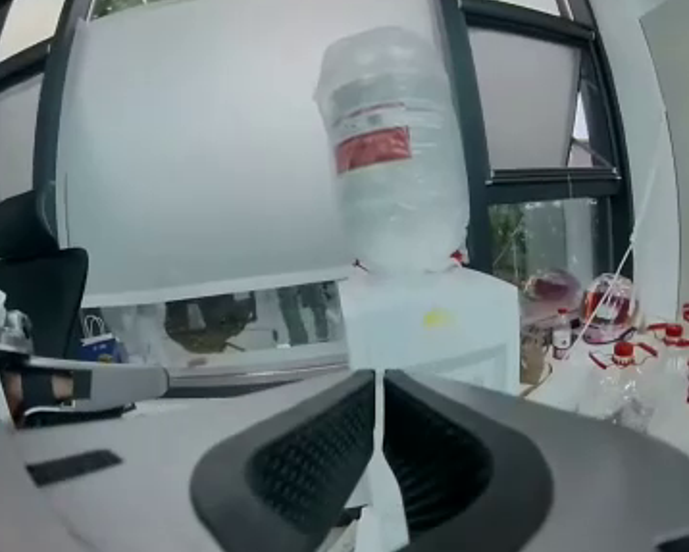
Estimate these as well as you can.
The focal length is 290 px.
Prompt: What's the depth to the spot at column 214, row 166?
Response: Roughly 36.9 inches from the viewpoint.

Prompt: does the spot at column 393, row 220 sit closer to the lens than the spot at column 622, row 216 does
Response: yes

Prompt: At what distance from the camera does the spot at column 582, row 185 appear?
Response: Close to 37.9 inches.

Prompt: How much distance separates the camera from the spot at column 137, row 304?
Response: 41.4 inches from the camera.

Prompt: Taking depth into account, what's the distance between the spot at column 582, row 185 and the spot at column 137, row 304?
Response: About 74.3 inches.

Prompt: Can you tell how far the spot at column 176, row 279 is from the camera?
Response: It's 40.4 inches away.

